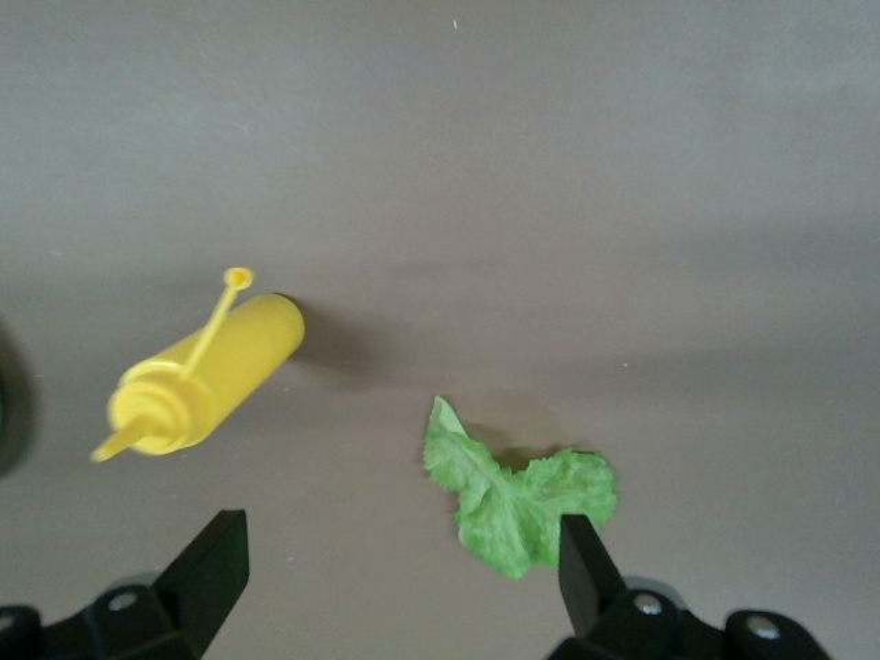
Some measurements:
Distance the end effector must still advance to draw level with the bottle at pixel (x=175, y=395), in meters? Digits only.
0.080
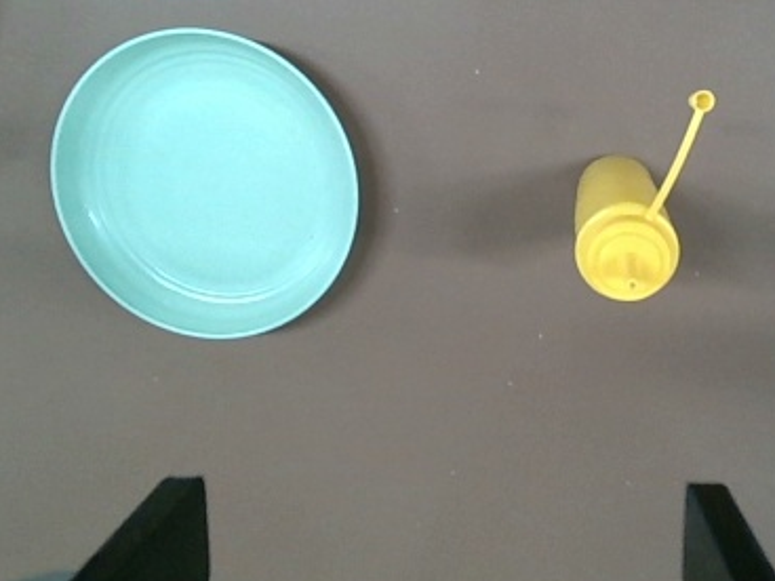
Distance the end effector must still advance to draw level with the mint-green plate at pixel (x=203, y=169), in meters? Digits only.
0.371
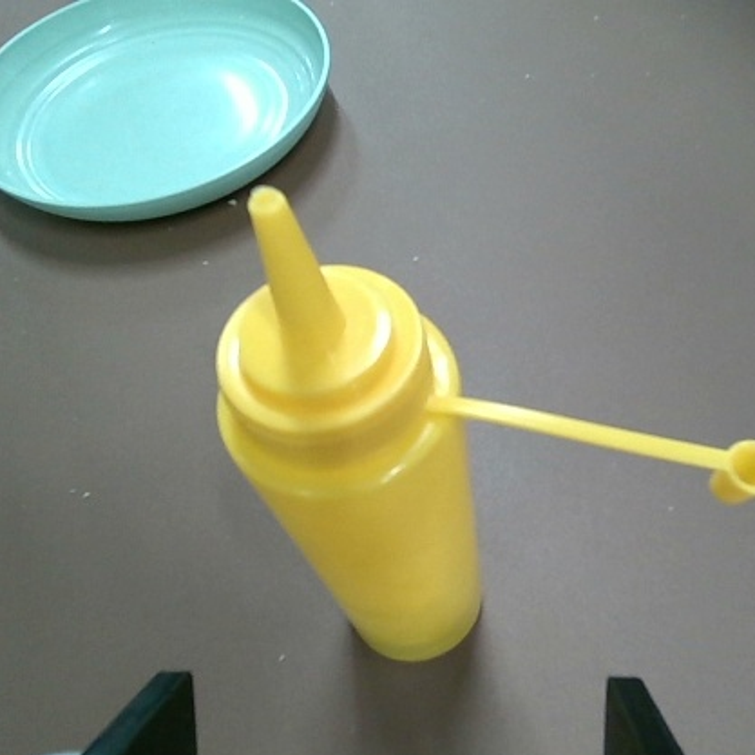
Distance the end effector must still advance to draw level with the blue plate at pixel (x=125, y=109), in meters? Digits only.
0.260
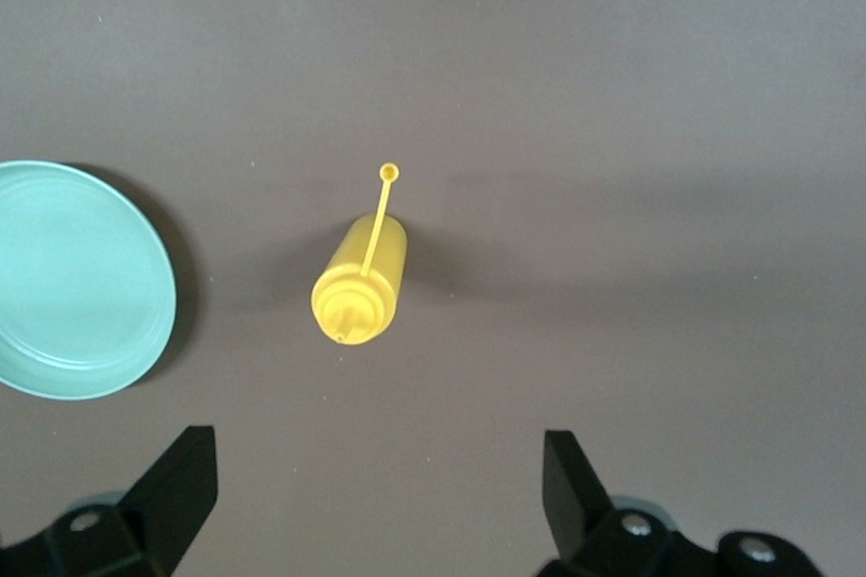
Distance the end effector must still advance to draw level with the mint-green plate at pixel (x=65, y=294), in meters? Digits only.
0.298
